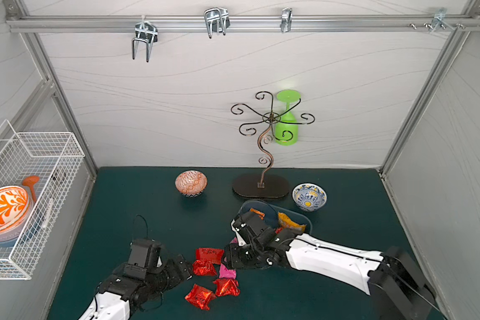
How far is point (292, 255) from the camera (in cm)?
62.0
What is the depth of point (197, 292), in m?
0.897
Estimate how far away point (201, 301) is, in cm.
87.0
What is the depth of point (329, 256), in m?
0.564
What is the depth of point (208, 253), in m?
0.987
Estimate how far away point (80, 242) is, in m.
1.037
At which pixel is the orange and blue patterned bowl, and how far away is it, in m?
(190, 183), 1.177 m
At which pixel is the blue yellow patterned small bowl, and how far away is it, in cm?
(312, 197), 113.5 cm
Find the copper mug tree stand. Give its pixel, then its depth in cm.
(260, 186), 117.1 cm
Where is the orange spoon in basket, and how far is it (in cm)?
(32, 180), 76.0 cm
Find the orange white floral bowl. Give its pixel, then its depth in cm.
(0, 215), 65.3 cm
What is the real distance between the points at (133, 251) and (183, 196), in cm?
48.2
